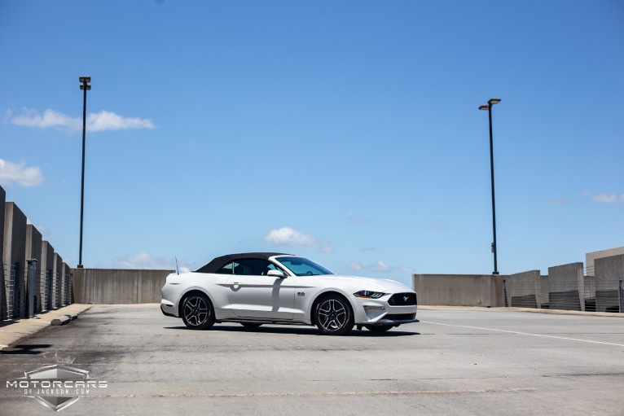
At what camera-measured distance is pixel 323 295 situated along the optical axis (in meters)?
13.7

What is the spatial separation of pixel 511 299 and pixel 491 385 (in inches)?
1186

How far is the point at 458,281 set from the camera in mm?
37094

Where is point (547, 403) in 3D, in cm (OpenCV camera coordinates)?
(194, 161, 657)

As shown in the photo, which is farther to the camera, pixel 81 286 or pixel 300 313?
pixel 81 286

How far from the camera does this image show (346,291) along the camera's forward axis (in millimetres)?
13430

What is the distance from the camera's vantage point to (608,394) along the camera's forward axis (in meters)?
7.05

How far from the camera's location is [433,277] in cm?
3716

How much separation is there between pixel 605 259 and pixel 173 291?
67.0ft

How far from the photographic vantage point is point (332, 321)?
1358 centimetres

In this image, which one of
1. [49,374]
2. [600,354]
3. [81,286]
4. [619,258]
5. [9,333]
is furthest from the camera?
[81,286]

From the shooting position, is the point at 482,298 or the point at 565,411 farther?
the point at 482,298

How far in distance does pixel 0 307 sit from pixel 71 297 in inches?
740

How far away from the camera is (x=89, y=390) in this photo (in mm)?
6992

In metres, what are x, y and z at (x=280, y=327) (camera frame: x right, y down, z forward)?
(-0.63, 2.40, 16.00)

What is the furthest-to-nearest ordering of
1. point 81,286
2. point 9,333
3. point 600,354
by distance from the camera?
point 81,286, point 9,333, point 600,354

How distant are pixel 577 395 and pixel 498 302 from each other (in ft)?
101

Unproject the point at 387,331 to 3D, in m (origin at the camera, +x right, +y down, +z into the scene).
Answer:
(1.41, 2.32, 14.91)

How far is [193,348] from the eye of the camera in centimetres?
1099

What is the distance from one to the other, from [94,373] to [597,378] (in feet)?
16.8

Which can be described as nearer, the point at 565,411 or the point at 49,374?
the point at 565,411

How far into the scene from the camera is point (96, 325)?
1622cm

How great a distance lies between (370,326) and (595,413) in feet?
25.4
